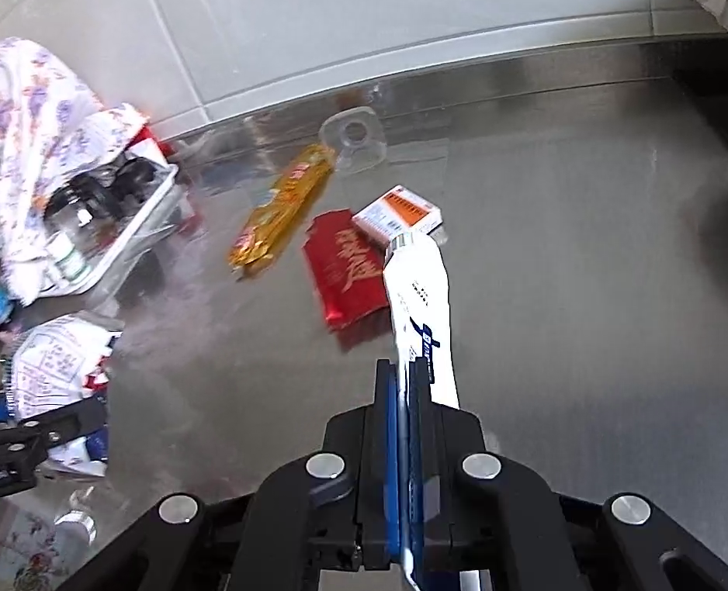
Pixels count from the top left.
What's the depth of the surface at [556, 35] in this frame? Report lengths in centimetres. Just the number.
43.9
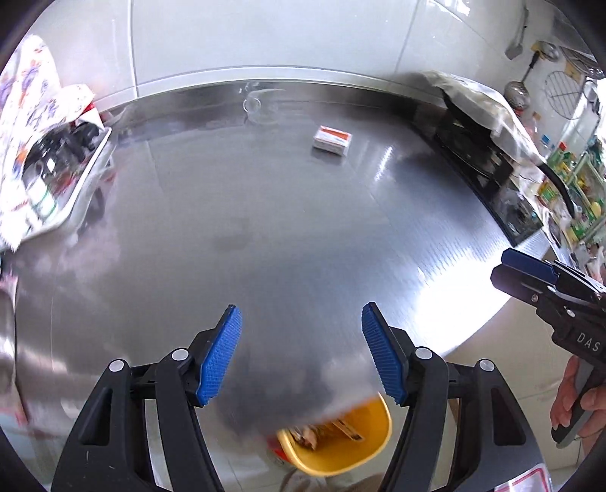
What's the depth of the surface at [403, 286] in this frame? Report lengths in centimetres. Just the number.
21.0
